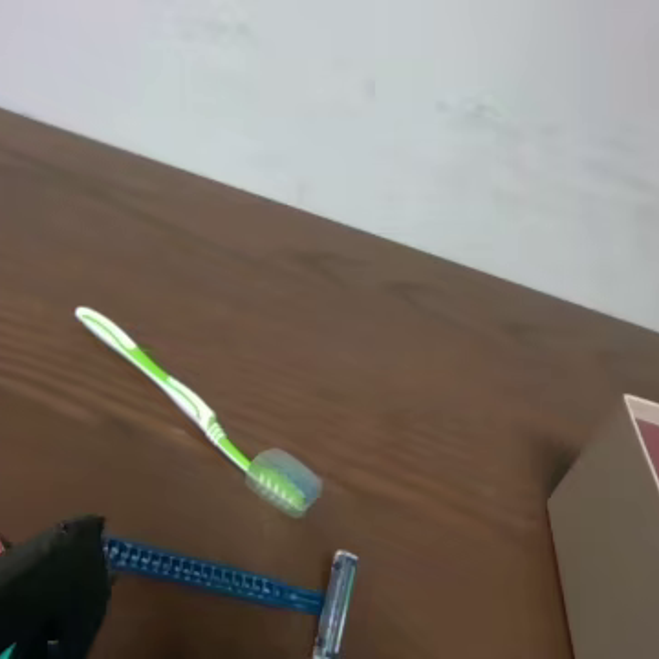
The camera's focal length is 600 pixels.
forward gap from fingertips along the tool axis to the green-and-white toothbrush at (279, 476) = 0.163 m
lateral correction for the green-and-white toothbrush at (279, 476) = Left
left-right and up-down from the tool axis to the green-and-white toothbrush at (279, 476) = Left: 0.050 m and down: 0.124 m
